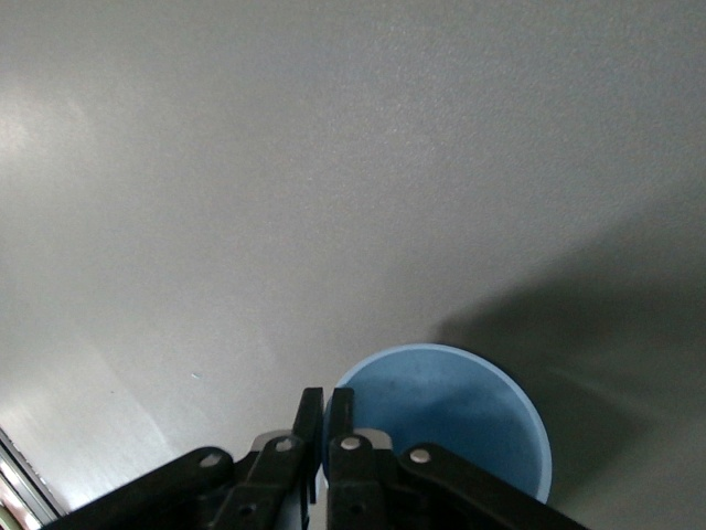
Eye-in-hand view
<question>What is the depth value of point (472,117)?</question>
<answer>About 5.6 inches.</answer>
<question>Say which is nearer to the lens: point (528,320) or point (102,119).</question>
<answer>Point (528,320).</answer>
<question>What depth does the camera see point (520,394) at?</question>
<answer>About 5.8 inches.</answer>
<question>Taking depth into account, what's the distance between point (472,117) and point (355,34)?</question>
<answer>About 2.1 inches.</answer>
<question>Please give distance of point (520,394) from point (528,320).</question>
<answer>About 1.1 inches.</answer>
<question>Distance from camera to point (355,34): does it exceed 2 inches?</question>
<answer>Yes.</answer>
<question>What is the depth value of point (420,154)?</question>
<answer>About 6.2 inches.</answer>
